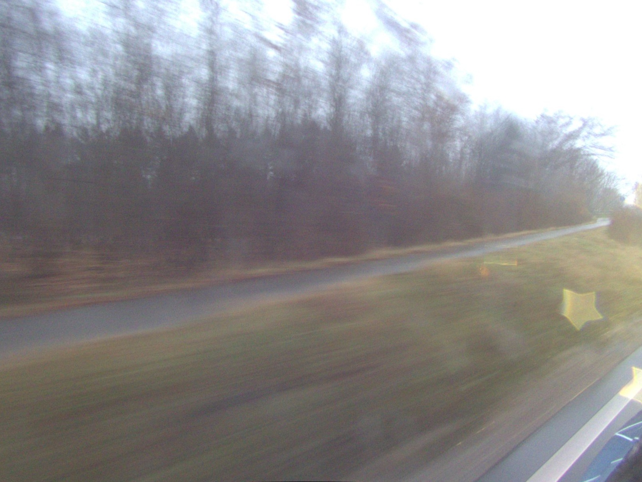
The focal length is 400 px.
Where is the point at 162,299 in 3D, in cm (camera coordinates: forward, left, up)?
(595, 240, -84)

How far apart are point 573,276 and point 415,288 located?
7.59 m

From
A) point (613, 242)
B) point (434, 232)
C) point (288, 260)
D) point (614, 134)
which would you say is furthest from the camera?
point (614, 134)

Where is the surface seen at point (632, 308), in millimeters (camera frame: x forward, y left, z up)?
(8868, -6727, -1403)

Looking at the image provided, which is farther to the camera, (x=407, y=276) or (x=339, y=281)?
(x=407, y=276)

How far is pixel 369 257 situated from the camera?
424 inches

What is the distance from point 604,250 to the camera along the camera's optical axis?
18223mm

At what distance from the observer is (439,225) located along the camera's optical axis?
16740 mm

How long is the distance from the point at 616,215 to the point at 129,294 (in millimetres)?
28438

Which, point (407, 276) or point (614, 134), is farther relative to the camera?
point (614, 134)

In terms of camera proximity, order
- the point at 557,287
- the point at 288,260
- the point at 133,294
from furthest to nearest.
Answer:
the point at 557,287
the point at 288,260
the point at 133,294

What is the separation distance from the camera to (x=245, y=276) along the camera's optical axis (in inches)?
290

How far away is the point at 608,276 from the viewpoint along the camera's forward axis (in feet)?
42.2

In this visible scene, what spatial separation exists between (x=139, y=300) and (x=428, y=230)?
12.2 metres

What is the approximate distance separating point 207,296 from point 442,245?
34.9 feet

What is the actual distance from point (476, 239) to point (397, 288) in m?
12.1

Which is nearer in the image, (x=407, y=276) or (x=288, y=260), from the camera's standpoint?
(x=407, y=276)

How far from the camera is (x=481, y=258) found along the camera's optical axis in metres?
10.5

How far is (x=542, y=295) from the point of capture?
8.56m

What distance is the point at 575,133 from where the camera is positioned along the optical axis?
3278 centimetres

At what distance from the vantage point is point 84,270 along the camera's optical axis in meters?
19.5

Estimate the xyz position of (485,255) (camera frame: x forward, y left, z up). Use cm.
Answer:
(1088, -442, -36)

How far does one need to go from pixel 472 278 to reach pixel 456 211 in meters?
10.7
